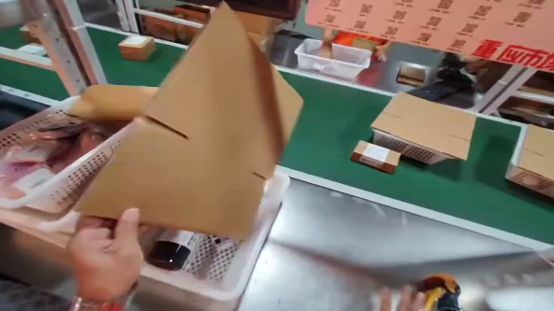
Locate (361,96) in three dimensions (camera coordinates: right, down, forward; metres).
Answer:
(0.385, -0.355, 1.317)

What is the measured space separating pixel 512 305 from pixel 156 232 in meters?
0.92

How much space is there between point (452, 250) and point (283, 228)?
0.49m

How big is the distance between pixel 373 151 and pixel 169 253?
0.77m

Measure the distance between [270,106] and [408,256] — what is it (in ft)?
2.28

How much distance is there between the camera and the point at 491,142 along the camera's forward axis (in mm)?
1334

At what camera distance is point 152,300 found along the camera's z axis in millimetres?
670

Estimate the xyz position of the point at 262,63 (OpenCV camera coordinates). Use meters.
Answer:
(-0.026, -0.218, 0.507)

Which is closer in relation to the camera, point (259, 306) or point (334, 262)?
point (259, 306)

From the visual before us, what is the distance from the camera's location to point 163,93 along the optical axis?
0.36 metres

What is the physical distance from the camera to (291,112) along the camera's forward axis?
63.2 centimetres

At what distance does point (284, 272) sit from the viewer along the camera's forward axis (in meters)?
0.77

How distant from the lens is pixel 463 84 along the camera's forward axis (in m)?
1.73

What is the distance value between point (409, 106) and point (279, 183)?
816 millimetres

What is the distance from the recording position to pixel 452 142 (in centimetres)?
108.6

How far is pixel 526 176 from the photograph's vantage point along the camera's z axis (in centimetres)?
109.9

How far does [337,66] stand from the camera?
5.200ft

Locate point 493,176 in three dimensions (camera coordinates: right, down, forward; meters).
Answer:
(0.854, 0.103, 1.192)

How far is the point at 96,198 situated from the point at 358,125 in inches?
45.10
